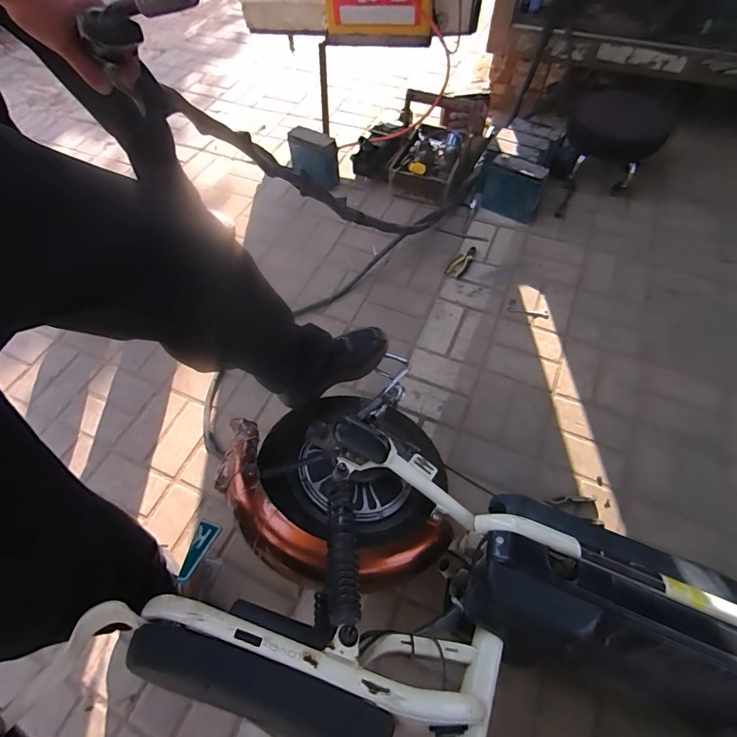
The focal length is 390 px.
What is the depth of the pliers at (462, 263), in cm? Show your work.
Edge pixels: (474, 246), (448, 276)
Real size across the view: about 12.7 cm
Size in pixels = sqrt((474 - 448)^2 + (276 - 246)^2) = 40 px
Distance from the camera = focal length * real size / size in pixels = 390 * 12.7 / 40 = 123.8 cm
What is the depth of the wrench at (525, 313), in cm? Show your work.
Edge pixels: (507, 310), (548, 316)
Real size across the view: about 12.3 cm
Size in pixels = sqrt((548 - 507)^2 + (316 - 310)^2) = 41 px
Distance from the camera = focal length * real size / size in pixels = 390 * 12.3 / 41 = 117.0 cm
